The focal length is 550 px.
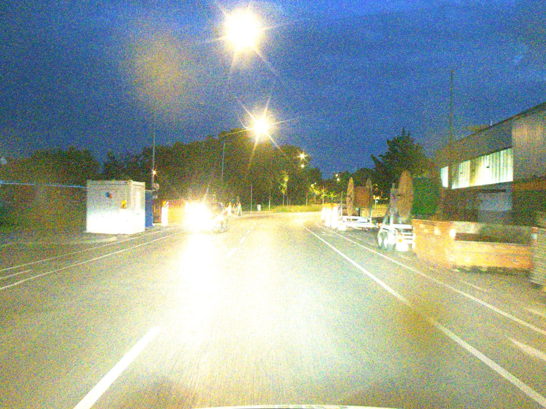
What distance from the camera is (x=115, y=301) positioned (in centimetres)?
882

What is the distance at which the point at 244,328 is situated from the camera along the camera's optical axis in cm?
692

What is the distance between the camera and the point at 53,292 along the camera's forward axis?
9719 mm

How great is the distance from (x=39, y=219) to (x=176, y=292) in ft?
81.2

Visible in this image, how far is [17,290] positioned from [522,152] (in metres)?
21.5

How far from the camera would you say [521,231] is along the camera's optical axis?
46.8 ft

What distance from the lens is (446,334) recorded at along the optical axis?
6810mm

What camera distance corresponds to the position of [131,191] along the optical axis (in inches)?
1077

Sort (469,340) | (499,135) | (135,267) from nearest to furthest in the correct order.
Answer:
(469,340) < (135,267) < (499,135)

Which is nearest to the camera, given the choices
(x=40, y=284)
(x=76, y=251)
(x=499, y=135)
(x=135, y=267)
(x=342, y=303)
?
(x=342, y=303)

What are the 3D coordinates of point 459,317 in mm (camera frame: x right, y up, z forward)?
(2676, -1551, 7916)

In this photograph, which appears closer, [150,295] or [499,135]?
[150,295]

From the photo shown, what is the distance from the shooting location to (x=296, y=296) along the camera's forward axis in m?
9.24

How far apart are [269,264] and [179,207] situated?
93.3ft

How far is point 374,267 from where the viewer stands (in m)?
13.7

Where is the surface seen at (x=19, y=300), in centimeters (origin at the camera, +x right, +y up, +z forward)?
(-413, -150, 903)

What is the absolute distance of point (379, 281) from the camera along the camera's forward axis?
11.2m

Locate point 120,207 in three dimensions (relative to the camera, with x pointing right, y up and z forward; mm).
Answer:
(-7589, -124, 27390)

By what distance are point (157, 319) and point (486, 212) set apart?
80.8 feet

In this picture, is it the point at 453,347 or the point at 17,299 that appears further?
the point at 17,299

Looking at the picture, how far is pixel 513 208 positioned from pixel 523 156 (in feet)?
7.70

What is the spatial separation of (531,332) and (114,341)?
5.31 m

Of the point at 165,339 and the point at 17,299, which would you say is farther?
the point at 17,299
